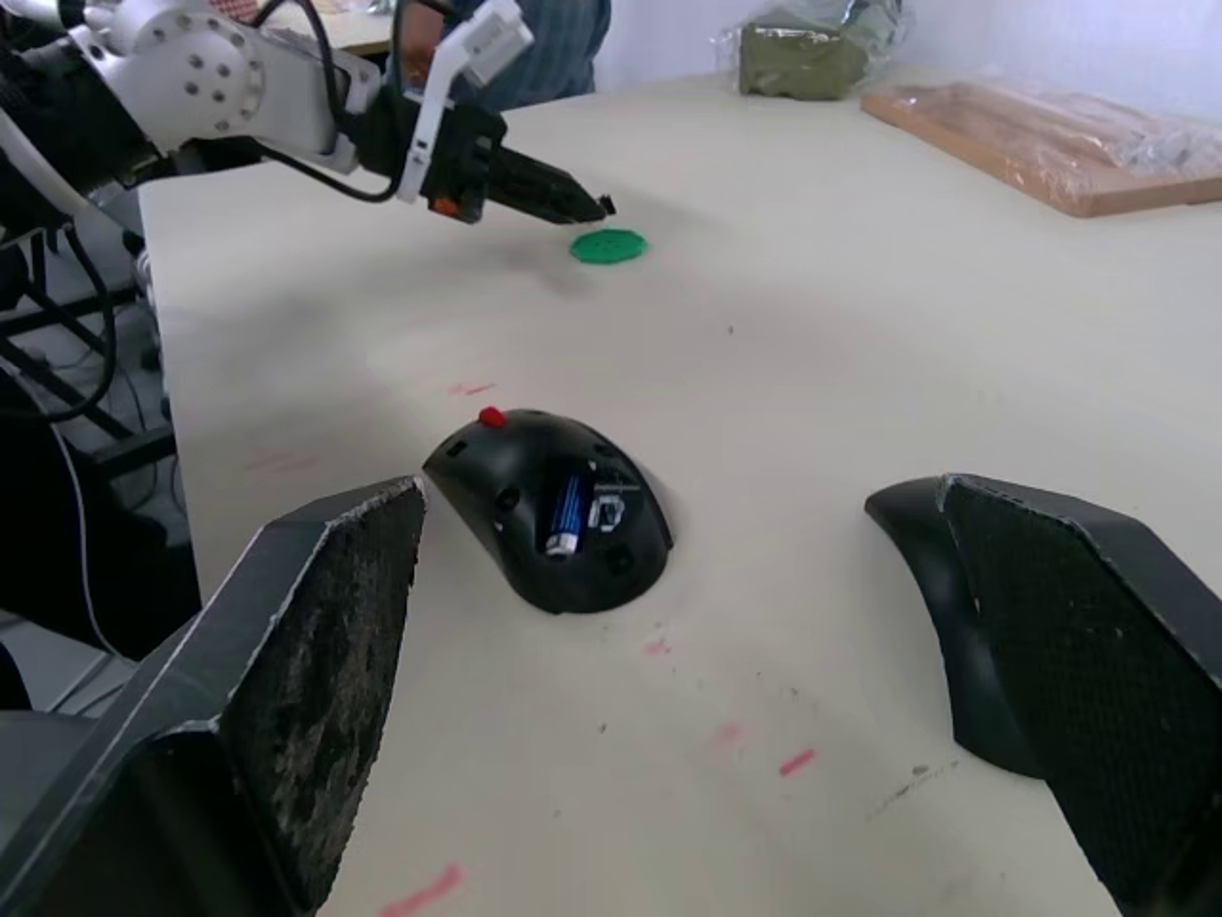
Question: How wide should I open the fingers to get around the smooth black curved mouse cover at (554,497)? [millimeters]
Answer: 58 millimeters

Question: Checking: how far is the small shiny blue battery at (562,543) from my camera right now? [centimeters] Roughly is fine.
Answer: 24 centimeters

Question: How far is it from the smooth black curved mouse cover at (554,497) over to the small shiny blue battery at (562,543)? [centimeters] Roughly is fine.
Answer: 2 centimeters

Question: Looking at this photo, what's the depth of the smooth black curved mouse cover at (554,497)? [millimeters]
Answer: 256 millimeters

